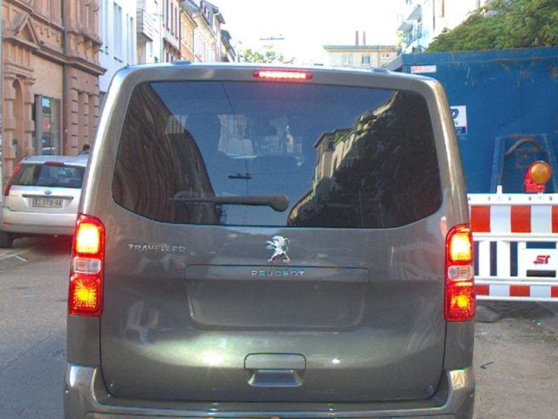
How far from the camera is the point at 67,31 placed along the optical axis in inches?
1337

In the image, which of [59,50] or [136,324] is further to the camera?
[59,50]

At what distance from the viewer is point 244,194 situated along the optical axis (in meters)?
4.83

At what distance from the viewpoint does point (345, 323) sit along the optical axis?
4.86 metres

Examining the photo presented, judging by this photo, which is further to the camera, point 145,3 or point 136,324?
point 145,3

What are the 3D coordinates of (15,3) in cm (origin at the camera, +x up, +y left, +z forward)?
(469, 628, 2731)

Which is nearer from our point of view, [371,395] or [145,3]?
[371,395]

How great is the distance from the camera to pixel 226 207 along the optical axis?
4.80 meters

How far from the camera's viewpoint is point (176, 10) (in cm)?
6931

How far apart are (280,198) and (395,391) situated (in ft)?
2.99

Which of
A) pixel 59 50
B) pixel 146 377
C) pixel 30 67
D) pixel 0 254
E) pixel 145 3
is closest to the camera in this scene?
pixel 146 377

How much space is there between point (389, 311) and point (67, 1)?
3062cm

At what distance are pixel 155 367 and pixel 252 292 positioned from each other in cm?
50

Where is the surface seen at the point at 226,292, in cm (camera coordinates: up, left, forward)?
(-33, 22, 480)

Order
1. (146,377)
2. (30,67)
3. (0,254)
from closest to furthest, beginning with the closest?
(146,377) → (0,254) → (30,67)

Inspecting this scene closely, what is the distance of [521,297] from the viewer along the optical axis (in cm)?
1279

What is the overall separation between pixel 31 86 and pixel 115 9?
15.9 m

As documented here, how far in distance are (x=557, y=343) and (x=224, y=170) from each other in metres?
5.69

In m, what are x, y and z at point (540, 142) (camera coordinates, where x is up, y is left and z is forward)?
(0.67, -2.80, 11.94)

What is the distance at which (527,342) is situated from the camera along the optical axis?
9.52 meters

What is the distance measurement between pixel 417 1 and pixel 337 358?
2965 inches

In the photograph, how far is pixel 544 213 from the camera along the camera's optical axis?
1067 cm

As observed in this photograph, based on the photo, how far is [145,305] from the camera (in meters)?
4.80
